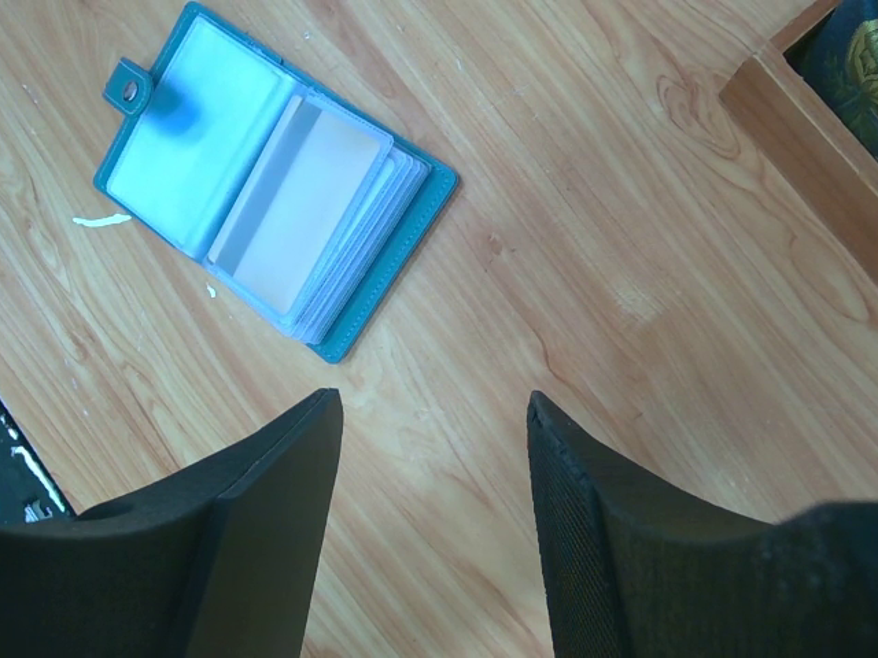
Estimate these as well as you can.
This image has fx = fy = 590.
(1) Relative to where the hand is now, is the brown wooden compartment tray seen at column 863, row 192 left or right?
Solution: right
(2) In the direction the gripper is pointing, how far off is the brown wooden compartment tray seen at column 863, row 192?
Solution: 8.1 centimeters
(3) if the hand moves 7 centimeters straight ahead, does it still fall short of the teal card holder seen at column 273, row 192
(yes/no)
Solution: yes
